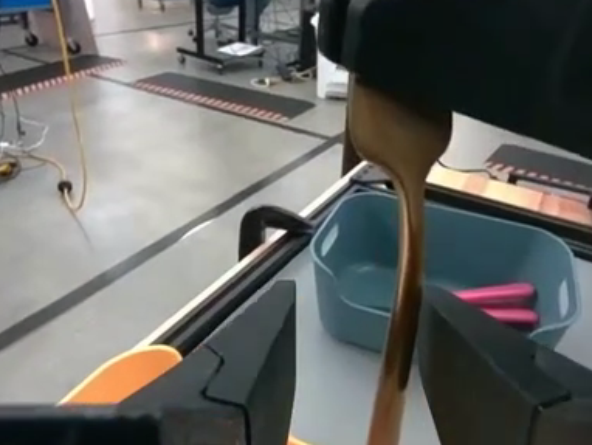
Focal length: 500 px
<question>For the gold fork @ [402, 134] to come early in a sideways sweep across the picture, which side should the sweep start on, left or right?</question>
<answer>Right.</answer>
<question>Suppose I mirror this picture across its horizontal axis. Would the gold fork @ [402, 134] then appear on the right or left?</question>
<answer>Right.</answer>
